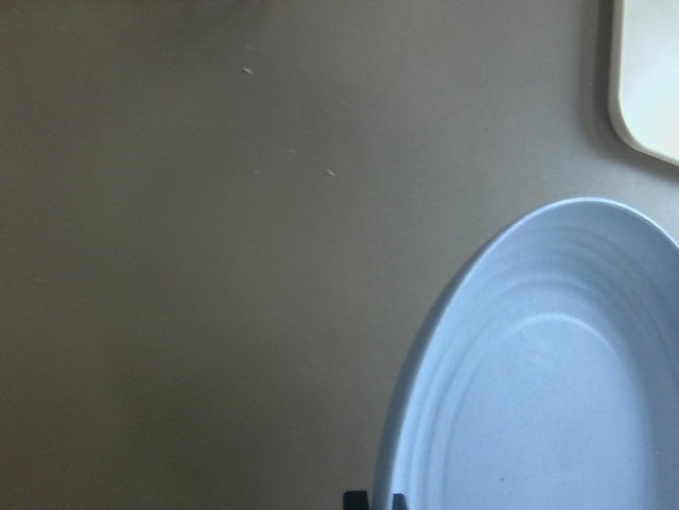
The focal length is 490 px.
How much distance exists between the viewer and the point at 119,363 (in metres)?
0.206

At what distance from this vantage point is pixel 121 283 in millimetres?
208

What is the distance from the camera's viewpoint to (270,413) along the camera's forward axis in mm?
233

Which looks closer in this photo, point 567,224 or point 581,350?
point 567,224

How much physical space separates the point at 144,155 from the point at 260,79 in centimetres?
6.8

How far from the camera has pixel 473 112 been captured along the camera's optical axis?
0.298 meters

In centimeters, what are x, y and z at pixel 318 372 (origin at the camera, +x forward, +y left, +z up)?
(24.5, 1.1, -5.7)

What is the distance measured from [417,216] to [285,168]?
0.080 metres

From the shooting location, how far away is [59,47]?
0.665 feet

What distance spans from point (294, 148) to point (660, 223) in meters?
0.293

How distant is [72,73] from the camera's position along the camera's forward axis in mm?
204

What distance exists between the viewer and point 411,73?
0.280 metres

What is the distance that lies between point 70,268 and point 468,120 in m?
0.226

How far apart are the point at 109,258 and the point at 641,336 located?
235 millimetres

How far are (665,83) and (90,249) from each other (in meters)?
0.418

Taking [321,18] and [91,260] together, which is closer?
[91,260]

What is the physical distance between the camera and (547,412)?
0.199m

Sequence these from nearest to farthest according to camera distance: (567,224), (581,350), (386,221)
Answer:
(567,224) < (581,350) < (386,221)

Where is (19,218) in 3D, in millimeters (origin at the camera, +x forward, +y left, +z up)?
(193, 125, 15)

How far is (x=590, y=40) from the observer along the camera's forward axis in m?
0.348

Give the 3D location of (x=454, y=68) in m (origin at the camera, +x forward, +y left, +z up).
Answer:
(0.294, -0.068, 0.113)

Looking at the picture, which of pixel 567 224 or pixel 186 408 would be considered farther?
pixel 186 408

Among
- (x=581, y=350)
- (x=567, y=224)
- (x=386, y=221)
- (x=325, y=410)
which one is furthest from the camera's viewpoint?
(x=386, y=221)
